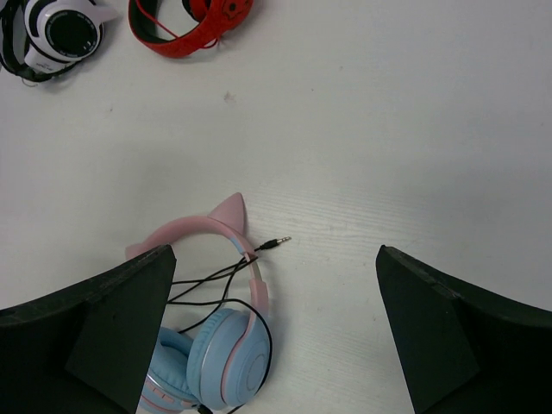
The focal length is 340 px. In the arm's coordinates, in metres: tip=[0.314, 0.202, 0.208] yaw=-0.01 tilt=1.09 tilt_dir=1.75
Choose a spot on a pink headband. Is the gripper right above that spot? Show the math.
Pink headband: at (225, 222)
Where the gripper would land: (345, 265)
Gap right in the image ≈ -0.137 m
Gap up in the image ≈ 0.052 m
Image right, in the arm's axes = (cos(yaw), sin(yaw)) = (cos(-0.01), sin(-0.01)) = (1.000, -0.010)
Image up, in the arm's axes = (-sin(yaw), cos(yaw)) = (0.010, 1.000)
Move = gap right × image right + gap up × image up = -0.137 × (1.000, -0.010) + 0.052 × (0.010, 1.000) = (-0.136, 0.053) m
New position = tip + move = (0.314, 0.202) + (-0.136, 0.053) = (0.178, 0.255) m
Length of the move = √((-0.136)² + 0.053²) = 0.146 m
Lined up (within 0.02 m)? 0.146 ≥ 0.02, so no
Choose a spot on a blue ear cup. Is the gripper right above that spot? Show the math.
Blue ear cup: at (166, 392)
Where the gripper would land: (345, 265)
Gap right in the image ≈ -0.158 m
Gap up in the image ≈ -0.115 m
Image right, in the arm's axes = (cos(yaw), sin(yaw)) = (cos(-0.01), sin(-0.01)) = (1.000, -0.010)
Image up, in the arm's axes = (-sin(yaw), cos(yaw)) = (0.010, 1.000)
Move = gap right × image right + gap up × image up = -0.158 × (1.000, -0.010) + (-0.115) × (0.010, 1.000) = (-0.159, -0.113) m
New position = tip + move = (0.314, 0.202) + (-0.159, -0.113) = (0.155, 0.089) m
Length of the move = √((-0.159)² + (-0.113)²) = 0.195 m
Lined up (within 0.02 m)? 0.195 ≥ 0.02, so no
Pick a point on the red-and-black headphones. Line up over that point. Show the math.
Red-and-black headphones: at (217, 16)
Where the gripper would land: (345, 265)
Gap right in the image ≈ -0.127 m
Gap up in the image ≈ 0.287 m
Image right, in the arm's axes = (cos(yaw), sin(yaw)) = (cos(-0.01), sin(-0.01)) = (1.000, -0.010)
Image up, in the arm's axes = (-sin(yaw), cos(yaw)) = (0.010, 1.000)
Move = gap right × image right + gap up × image up = -0.127 × (1.000, -0.010) + 0.287 × (0.010, 1.000) = (-0.124, 0.288) m
New position = tip + move = (0.314, 0.202) + (-0.124, 0.288) = (0.190, 0.490) m
Length of the move = √((-0.124)² + 0.288²) = 0.314 m
Lined up before moving (within 0.02 m)? 0.314 ≥ 0.02, so no
